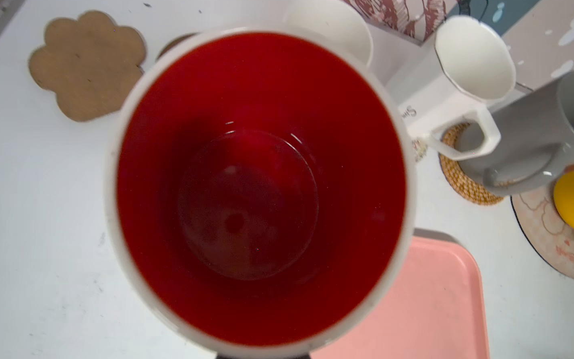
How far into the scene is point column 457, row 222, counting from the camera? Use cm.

It's about 35.9 centimetres away.

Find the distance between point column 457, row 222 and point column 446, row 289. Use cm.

I'd say 7.9 centimetres.

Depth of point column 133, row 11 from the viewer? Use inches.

It's roughly 12.4 inches from the lens.

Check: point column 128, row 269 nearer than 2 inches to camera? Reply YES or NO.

NO

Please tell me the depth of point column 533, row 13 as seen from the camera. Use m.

About 0.402 metres.

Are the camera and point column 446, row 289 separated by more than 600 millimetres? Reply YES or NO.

NO

